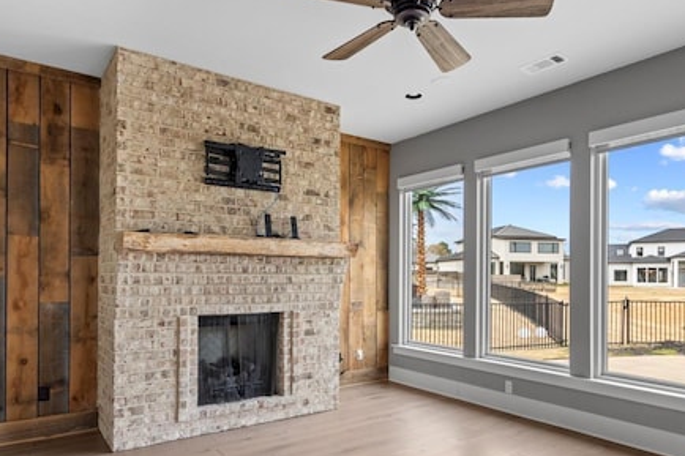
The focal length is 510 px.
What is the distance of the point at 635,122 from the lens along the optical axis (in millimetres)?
3895

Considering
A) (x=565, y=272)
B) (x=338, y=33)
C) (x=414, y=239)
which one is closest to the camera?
(x=338, y=33)

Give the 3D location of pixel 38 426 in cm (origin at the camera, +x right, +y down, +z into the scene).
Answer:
(-238, 156, 391)

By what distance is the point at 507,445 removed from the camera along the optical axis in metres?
3.71

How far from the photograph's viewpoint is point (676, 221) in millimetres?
3806

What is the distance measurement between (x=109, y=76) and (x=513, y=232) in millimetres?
3822

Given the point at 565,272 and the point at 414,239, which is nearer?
the point at 565,272

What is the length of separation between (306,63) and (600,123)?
2412 millimetres

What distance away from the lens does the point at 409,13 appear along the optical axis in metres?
2.66

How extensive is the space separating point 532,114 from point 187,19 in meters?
3.03

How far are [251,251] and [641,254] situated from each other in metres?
3.14

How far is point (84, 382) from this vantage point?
4.14 meters

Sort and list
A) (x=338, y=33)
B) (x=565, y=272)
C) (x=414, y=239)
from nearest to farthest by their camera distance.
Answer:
(x=338, y=33) < (x=565, y=272) < (x=414, y=239)

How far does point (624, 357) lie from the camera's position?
3.96 meters

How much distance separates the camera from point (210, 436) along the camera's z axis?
3.98 metres

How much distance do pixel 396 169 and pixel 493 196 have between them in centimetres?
145

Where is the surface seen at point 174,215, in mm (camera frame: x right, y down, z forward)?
(-1330, -90, 4073)

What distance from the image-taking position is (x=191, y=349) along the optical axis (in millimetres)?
3986

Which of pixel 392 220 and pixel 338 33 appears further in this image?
pixel 392 220

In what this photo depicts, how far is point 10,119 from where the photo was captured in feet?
13.3

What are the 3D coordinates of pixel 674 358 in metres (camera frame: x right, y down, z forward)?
(2.52, 1.00, 3.72)

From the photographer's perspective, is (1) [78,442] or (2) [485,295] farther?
(2) [485,295]

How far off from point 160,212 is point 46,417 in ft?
6.12
